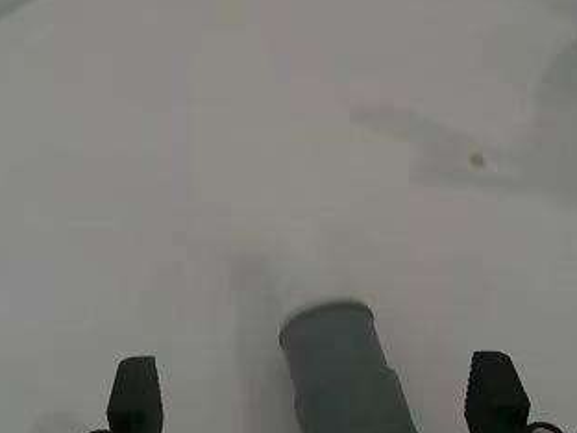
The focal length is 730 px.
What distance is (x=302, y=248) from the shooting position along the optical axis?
254 millimetres

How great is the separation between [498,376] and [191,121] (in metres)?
0.176

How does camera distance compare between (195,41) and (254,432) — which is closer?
(254,432)

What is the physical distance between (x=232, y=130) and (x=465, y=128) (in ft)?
0.300

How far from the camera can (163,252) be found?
0.254 m

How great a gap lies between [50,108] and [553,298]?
206 millimetres

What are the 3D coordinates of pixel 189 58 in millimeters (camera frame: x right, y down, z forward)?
(-42, -67, 318)

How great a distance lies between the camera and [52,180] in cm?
27.5

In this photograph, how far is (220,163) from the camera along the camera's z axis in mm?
280

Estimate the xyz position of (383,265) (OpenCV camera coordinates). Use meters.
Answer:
(0.033, 0.017, 0.250)

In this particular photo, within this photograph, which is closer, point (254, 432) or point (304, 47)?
point (254, 432)

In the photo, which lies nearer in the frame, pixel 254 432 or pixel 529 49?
pixel 254 432

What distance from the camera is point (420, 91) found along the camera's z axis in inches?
12.00

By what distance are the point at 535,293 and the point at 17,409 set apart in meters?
0.169

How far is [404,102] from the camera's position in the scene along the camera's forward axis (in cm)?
30.1

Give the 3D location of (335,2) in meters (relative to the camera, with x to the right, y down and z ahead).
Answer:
(0.021, -0.096, 0.341)

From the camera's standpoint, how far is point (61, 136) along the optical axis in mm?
289

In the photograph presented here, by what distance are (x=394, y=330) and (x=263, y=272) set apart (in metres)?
0.048

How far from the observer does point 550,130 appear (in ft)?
0.944

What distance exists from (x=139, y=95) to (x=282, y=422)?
0.154m

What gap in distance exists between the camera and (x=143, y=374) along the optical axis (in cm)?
16.0
